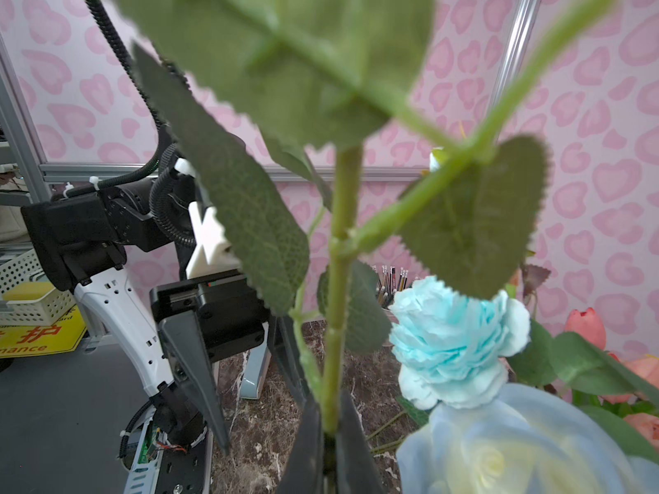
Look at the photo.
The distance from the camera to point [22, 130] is 49 centimetres.
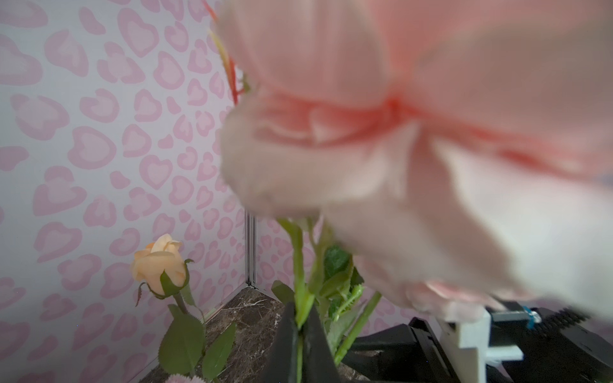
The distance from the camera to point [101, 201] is 42 centimetres.
